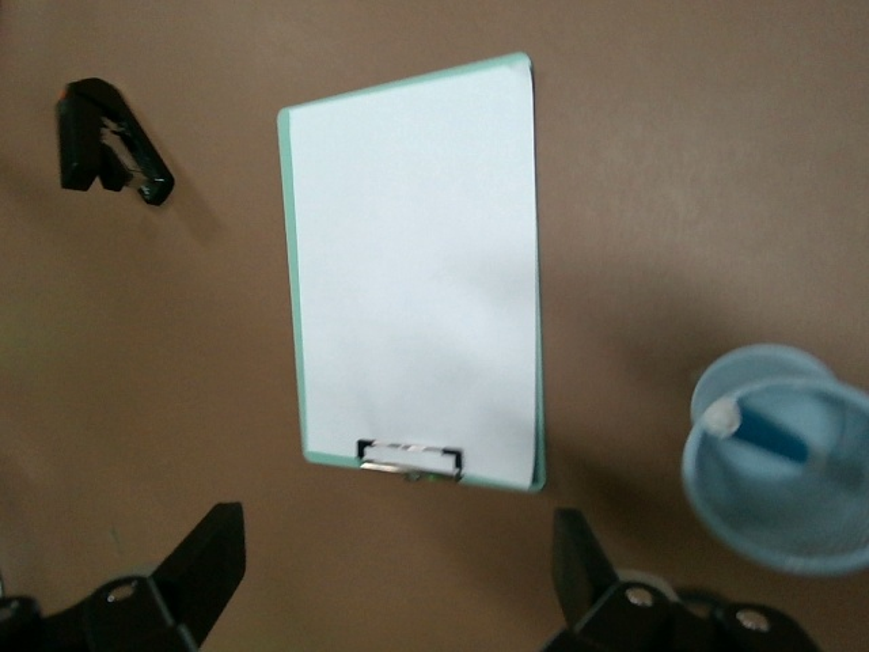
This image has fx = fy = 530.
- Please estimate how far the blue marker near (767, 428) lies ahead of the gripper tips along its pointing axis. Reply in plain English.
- About 0.103m.
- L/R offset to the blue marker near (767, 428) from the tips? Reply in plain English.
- 0.181m right.
